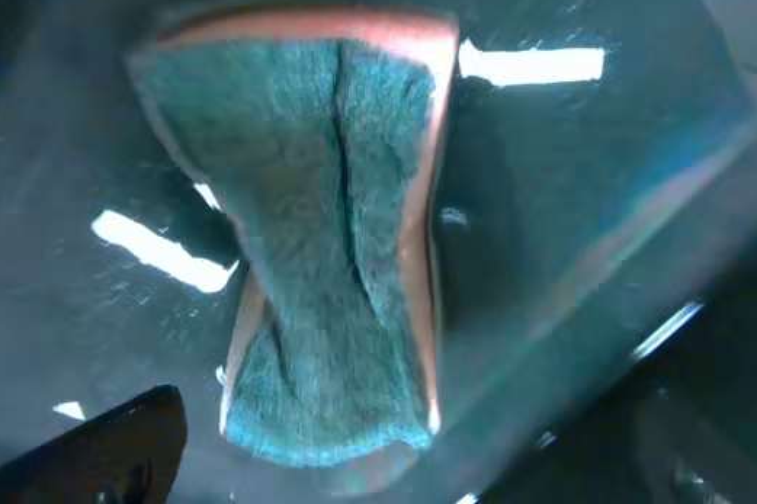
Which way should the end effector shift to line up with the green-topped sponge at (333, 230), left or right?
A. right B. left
B.
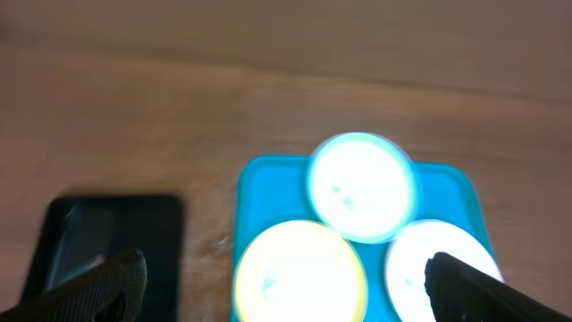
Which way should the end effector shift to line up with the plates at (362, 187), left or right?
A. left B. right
B.
